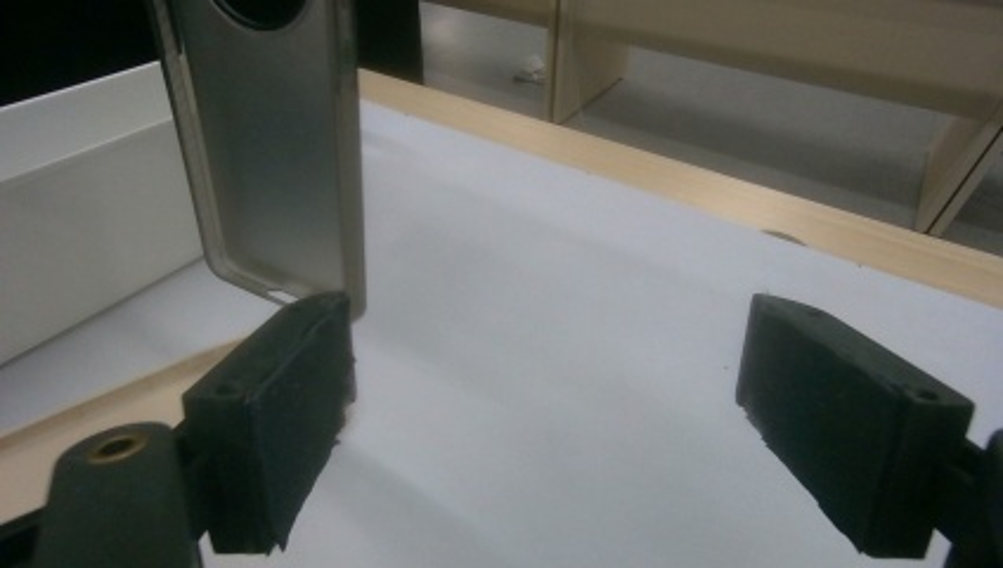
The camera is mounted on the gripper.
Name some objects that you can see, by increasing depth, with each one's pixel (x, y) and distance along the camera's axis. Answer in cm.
1. gray metal phone case: [263, 95], 17.0 cm
2. white box: [95, 207], 27.7 cm

